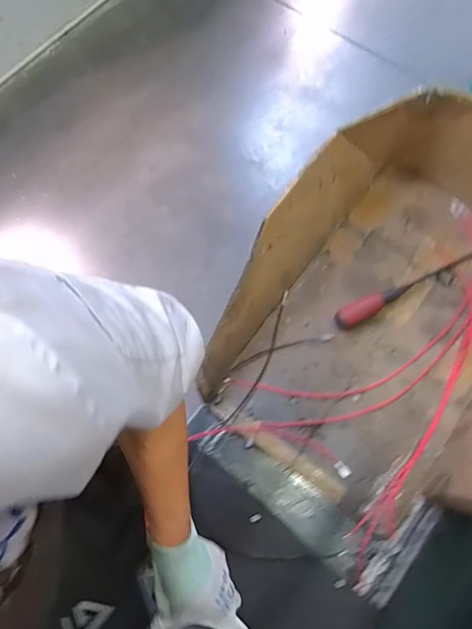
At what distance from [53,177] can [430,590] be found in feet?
5.410

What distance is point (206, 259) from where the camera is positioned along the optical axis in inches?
62.25

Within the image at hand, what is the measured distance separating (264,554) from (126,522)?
0.188m

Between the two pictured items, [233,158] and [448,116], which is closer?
[448,116]

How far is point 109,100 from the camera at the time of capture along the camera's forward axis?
181.7cm

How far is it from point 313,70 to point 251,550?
1922mm

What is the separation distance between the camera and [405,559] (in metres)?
0.578

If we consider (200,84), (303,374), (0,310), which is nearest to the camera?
(0,310)

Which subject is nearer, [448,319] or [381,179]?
[448,319]

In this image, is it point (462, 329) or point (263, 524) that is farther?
point (462, 329)

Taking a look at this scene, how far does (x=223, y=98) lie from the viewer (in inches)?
73.78

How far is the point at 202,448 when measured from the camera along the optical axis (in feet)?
2.011

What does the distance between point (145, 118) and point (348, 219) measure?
4.273ft

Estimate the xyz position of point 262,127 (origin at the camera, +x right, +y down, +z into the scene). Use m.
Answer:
(0.091, -0.696, 1.827)

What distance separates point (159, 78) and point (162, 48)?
14.5 centimetres

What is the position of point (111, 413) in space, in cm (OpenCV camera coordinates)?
(-5.2, 4.2, 18.0)

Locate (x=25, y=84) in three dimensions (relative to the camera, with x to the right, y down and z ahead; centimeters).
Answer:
(-82.4, -88.3, 180.2)

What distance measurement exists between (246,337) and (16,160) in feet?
4.578

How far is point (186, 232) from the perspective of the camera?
1627mm

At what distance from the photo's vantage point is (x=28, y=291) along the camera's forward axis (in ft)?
0.607

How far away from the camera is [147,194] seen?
1695 millimetres

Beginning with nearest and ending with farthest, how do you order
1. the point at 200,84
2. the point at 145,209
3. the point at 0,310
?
the point at 0,310 < the point at 145,209 < the point at 200,84

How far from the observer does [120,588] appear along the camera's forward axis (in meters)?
0.520
